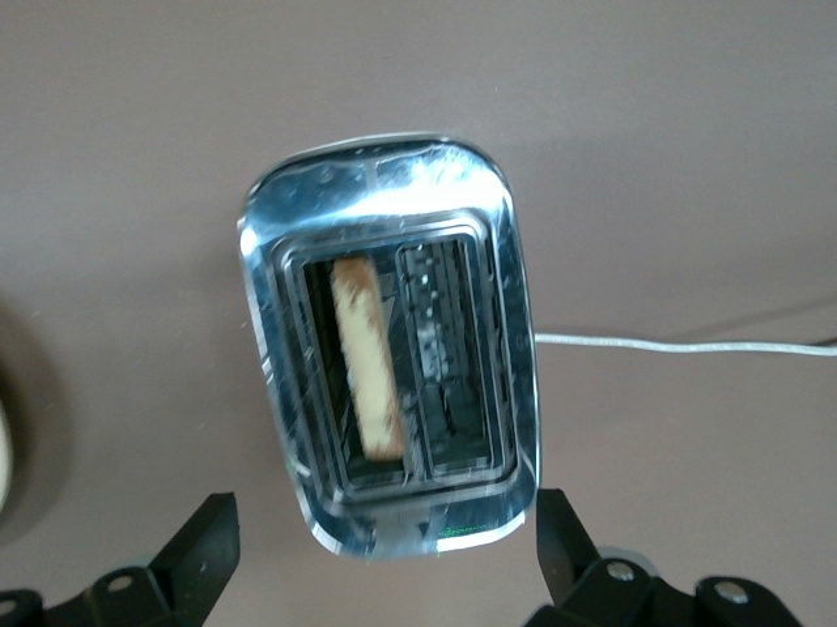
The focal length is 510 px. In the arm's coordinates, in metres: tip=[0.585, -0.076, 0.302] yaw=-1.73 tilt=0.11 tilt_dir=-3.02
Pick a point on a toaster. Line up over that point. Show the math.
Toaster: pixel (391, 345)
Going straight down, the gripper lands at: (393, 374)
Gap right in the image ≈ -0.001 m
Gap up in the image ≈ 0.015 m
Image right, in the arm's axes = (cos(yaw), sin(yaw)) = (cos(-1.73), sin(-1.73)) = (-0.159, -0.987)
Image up, in the arm's axes = (-sin(yaw), cos(yaw)) = (0.987, -0.159)
Move = gap right × image right + gap up × image up = -0.001 × (-0.159, -0.987) + 0.015 × (0.987, -0.159) = (0.015, -0.001) m
New position = tip + move = (0.585, -0.076) + (0.015, -0.001) = (0.600, -0.077) m
Distance to move = √(0.015² + (-0.001)²) = 0.015 m
Lined up before the move (within 0.02 m)? 0.015 < 0.02, so yes
